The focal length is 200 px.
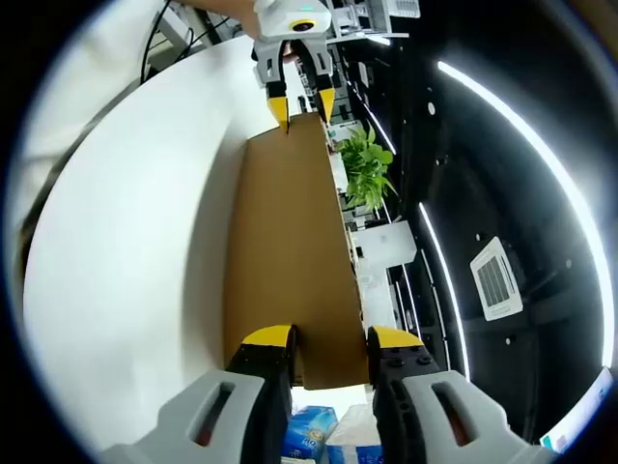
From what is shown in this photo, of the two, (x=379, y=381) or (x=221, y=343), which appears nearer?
(x=379, y=381)

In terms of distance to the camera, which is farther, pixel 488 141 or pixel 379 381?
pixel 488 141

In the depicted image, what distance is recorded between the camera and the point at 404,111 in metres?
3.623

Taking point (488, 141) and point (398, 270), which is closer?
point (488, 141)

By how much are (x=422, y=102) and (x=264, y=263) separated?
4031 mm

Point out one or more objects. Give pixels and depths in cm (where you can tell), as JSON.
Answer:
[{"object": "potted plant", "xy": [367, 164], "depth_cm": 77.4}, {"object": "shoe box", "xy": [285, 251], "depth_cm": 14.9}, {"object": "white table", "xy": [145, 213]}]

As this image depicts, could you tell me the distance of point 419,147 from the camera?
3630 millimetres

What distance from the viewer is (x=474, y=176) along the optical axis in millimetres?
2208

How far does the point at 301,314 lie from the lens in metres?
0.123

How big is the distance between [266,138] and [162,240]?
0.190m

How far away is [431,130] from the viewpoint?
2943mm

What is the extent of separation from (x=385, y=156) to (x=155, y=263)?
0.840m

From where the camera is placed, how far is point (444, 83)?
1.963 m

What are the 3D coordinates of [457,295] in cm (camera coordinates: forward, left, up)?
(328.8, -257.9, -117.6)

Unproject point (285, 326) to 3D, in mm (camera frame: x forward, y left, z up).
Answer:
(106, 23, -51)

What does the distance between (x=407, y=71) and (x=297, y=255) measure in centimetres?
438.0

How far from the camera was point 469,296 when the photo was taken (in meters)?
2.809

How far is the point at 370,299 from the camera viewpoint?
1205 millimetres
